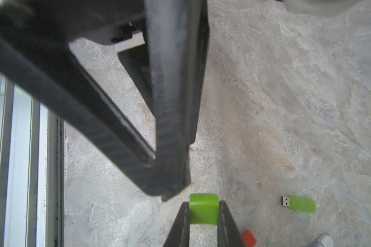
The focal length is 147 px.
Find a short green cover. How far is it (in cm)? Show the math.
Location: (203, 207)
Edges: (189, 208), (218, 209)
Size in the image = √((218 - 189)² + (209 - 208)²) = 29 px
True size ≈ 1.7 cm
Depth = focal length · true size / size in the image = 147 · 1.7 / 29 = 8.6 cm
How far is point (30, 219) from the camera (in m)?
0.170
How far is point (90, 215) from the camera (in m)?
0.181
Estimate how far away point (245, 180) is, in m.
0.224
